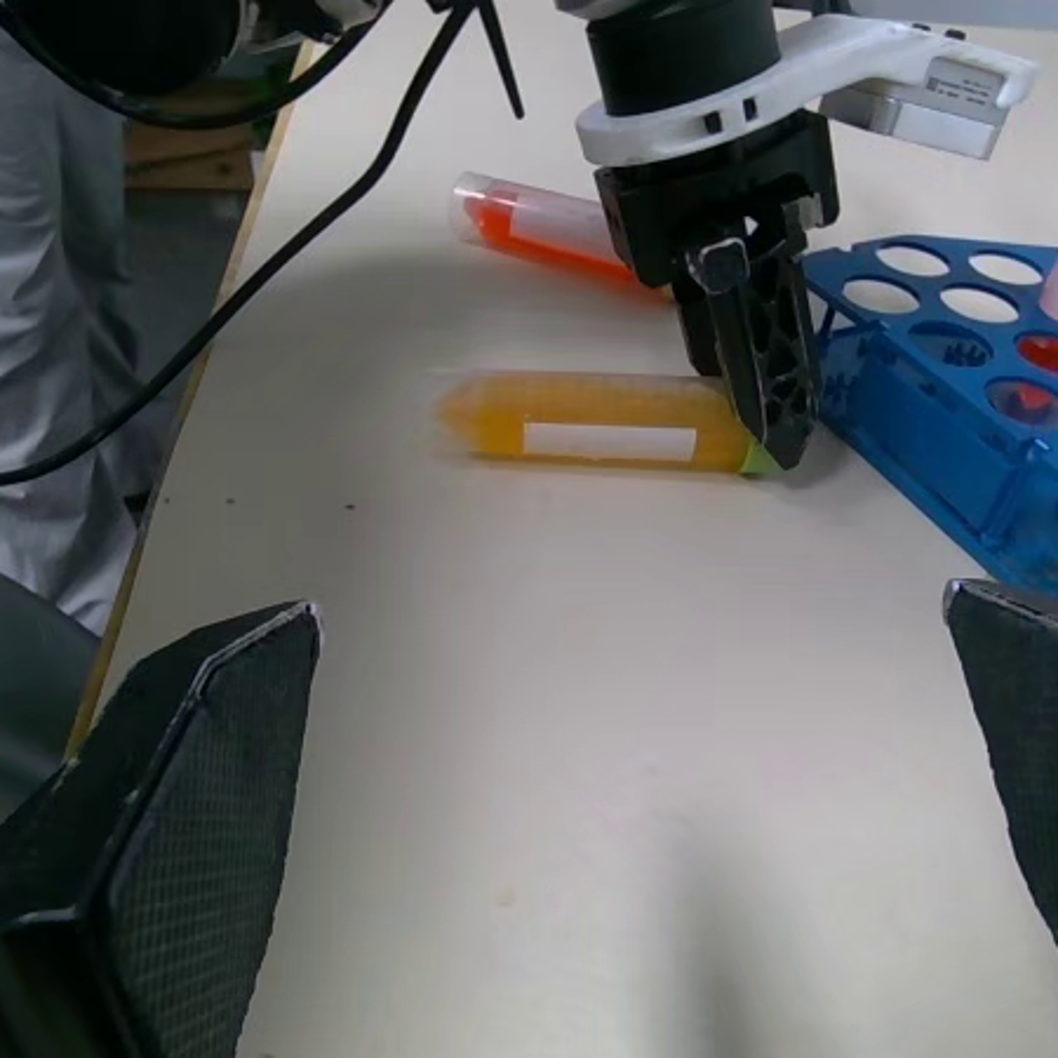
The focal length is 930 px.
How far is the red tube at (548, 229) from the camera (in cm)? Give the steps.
Actual span ≈ 2.9 cm
Edge pixels: (539, 262), (558, 194)
Span in the image = √((558 - 539)² + (262 - 194)²) = 71 px
Depth = focal length × actual span / span in the image = 930 × 2.9 / 71 = 38.0 cm
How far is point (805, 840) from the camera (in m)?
0.224
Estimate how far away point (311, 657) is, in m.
0.098
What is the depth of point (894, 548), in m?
0.299
